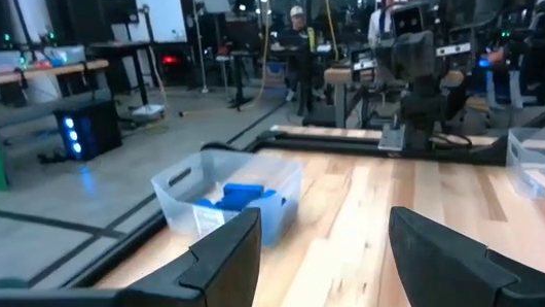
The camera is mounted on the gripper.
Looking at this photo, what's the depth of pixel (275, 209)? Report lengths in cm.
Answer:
Around 43.7 cm.
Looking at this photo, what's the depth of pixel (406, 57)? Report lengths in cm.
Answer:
Around 49.8 cm.
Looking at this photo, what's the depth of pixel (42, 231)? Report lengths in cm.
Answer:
Around 220.8 cm.
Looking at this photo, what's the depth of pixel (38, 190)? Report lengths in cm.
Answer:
Around 284.2 cm.
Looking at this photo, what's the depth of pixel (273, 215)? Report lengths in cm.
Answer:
Around 43.6 cm.
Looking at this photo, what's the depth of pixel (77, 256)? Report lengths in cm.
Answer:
Around 191.6 cm.
